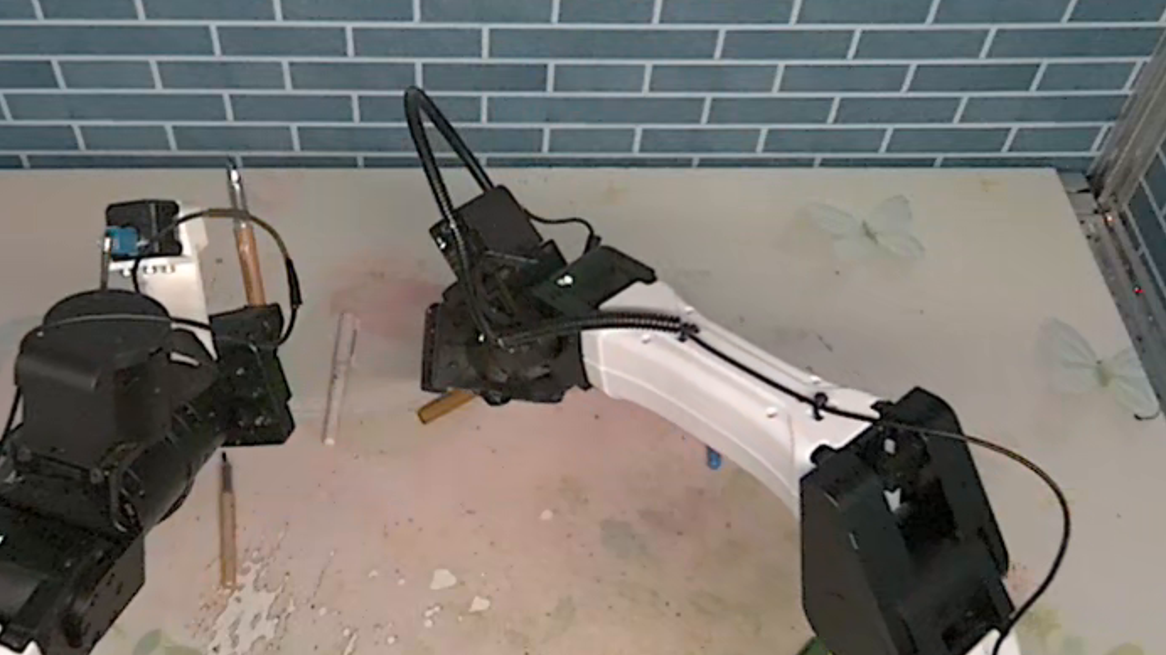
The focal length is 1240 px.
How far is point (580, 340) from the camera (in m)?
0.741
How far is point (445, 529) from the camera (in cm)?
98.9
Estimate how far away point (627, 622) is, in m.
0.948
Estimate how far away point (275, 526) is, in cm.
99.1
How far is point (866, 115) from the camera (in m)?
1.210
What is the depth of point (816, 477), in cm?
60.2
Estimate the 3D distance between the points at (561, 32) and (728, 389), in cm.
54.9
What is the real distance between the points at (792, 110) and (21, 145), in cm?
76.6
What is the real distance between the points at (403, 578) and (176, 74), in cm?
53.1
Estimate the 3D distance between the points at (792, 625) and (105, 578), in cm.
57.8
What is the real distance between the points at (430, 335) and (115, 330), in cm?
39.4
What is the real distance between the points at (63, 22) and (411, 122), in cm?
47.0
